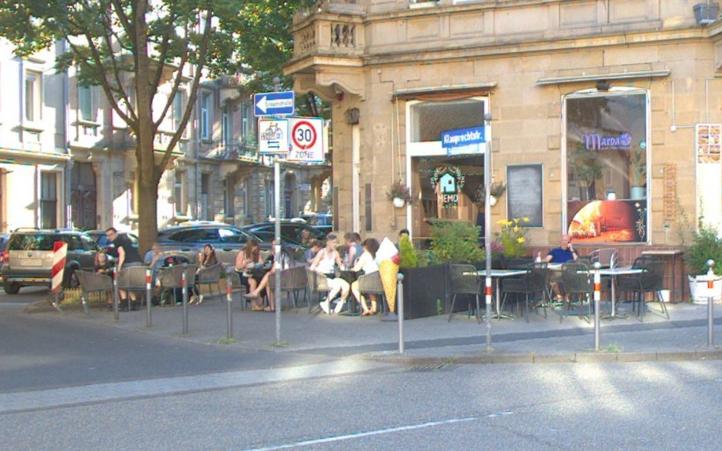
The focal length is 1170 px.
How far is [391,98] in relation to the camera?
80.1 ft

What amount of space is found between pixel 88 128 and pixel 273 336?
103ft

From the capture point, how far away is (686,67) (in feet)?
68.6

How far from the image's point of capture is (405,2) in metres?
24.1

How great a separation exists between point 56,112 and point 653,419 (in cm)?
3862

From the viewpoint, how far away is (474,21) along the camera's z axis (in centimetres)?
2329

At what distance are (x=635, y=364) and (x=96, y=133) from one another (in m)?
37.4

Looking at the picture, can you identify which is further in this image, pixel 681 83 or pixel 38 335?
pixel 681 83

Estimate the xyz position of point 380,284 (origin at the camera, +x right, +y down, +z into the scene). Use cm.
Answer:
(33, 94, 1973)

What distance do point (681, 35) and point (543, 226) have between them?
4363 millimetres

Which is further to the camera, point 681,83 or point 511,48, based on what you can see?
point 511,48

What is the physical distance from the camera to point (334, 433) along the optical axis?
932 cm

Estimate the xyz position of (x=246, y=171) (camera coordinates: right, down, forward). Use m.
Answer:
(-5.88, -2.69, 62.08)

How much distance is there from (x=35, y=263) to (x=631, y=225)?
16.4 metres

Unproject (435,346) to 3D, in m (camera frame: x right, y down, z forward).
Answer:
(0.99, 1.53, 15.61)

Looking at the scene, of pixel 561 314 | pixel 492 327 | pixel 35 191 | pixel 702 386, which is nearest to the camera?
pixel 702 386

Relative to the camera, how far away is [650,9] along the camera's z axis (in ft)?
69.7

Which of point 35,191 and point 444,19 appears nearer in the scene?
point 444,19

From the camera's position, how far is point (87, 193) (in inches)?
1889

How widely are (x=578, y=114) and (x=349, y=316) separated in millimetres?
7261

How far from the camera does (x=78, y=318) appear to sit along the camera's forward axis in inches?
875

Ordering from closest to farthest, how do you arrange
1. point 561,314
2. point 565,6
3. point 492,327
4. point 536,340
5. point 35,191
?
point 536,340, point 492,327, point 561,314, point 565,6, point 35,191

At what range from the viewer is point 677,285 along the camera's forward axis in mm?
20742
